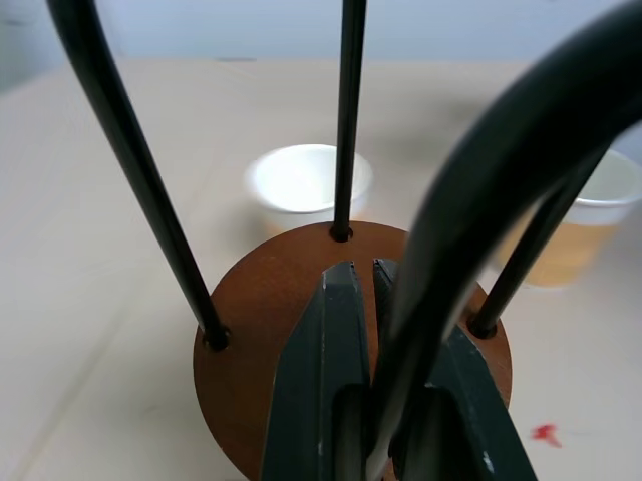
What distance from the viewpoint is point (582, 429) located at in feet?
0.679

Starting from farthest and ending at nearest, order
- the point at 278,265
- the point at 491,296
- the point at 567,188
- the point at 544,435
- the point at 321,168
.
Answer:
the point at 321,168 → the point at 544,435 → the point at 278,265 → the point at 491,296 → the point at 567,188

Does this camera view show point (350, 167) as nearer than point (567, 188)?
No

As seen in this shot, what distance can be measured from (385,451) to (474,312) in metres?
0.067

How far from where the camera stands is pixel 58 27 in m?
0.058

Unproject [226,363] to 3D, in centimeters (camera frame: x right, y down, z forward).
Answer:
(-2.8, 3.5, 11.5)

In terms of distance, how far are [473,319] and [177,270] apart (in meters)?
0.087

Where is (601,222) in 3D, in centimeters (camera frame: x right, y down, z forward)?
(16.6, -1.2, 23.2)

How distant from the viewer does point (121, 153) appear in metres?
0.072

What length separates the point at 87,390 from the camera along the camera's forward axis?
0.239 m

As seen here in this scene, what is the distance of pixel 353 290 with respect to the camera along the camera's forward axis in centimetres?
7.8

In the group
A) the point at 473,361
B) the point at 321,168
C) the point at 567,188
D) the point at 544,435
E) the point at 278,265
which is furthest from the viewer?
the point at 321,168

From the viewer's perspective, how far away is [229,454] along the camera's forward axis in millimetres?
102

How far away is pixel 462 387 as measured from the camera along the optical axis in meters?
0.062

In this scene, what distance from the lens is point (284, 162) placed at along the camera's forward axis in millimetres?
274

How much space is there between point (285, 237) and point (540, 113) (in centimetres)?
11.1

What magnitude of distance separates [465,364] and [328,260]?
0.078m

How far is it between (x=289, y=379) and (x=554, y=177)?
4.6 cm

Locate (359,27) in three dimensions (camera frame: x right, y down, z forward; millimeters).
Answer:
(9, -50, 91)

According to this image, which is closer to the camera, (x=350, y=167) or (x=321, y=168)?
(x=350, y=167)

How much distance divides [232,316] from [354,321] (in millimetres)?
66

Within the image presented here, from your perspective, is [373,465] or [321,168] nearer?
[373,465]

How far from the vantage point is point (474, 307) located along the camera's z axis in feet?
0.405
